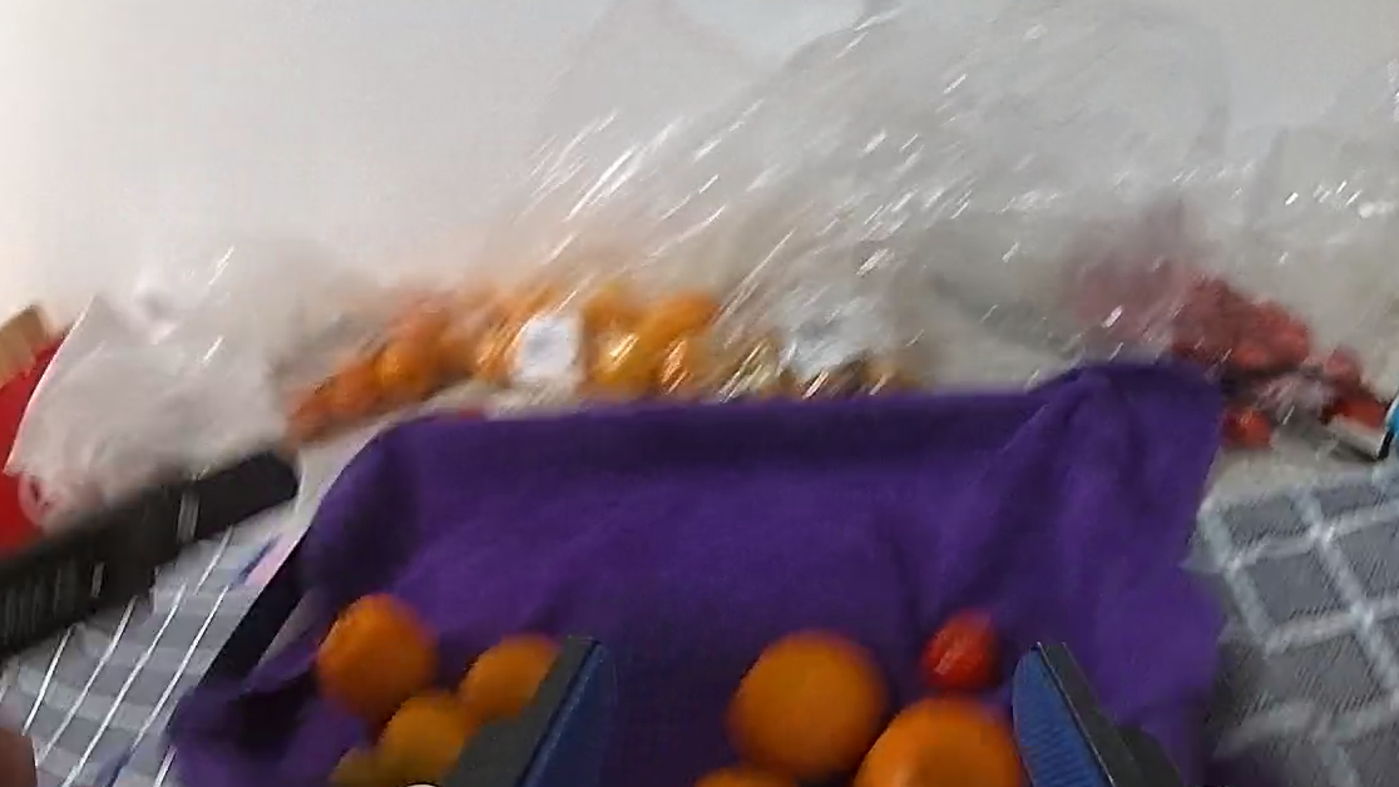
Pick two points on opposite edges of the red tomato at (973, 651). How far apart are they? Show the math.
True span ≈ 2.3 cm
Opposite edges: (924, 651), (1000, 651)
Span in the image = 1000 - 924 = 76 px
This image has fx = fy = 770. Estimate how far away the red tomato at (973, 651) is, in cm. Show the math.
Distance = focal length · true span / span in the image = 770 · 2.3 / 76 = 23.3 cm
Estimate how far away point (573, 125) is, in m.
0.371
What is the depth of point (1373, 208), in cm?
31.4
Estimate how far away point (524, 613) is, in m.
0.277
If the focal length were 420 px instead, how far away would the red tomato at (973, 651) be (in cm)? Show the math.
Distance = focal length · true span / span in the image = 420 · 2.3 / 76 = 12.7 cm
